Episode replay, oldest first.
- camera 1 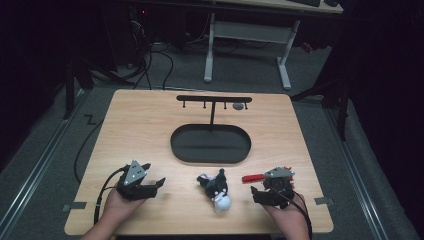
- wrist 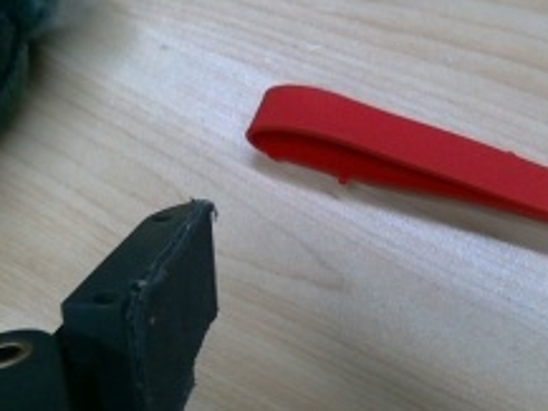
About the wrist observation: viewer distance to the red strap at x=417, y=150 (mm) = 141
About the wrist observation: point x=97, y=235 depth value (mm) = 155
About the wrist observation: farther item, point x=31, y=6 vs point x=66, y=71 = point x=66, y=71
